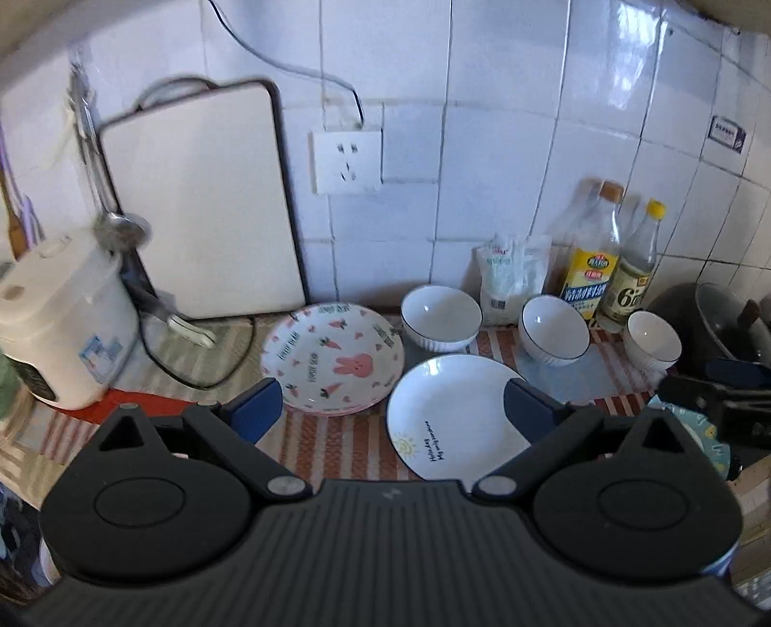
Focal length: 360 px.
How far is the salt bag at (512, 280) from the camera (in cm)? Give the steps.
True span: about 13.6 cm
Opposite edges: (512, 237), (512, 323)
Apparent span = 323 - 237 = 86 px
Distance from the camera = focal length * true span / apparent span = 360 * 13.6 / 86 = 56.9 cm
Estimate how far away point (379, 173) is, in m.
0.461
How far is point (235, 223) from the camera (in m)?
0.472
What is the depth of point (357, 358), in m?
0.512
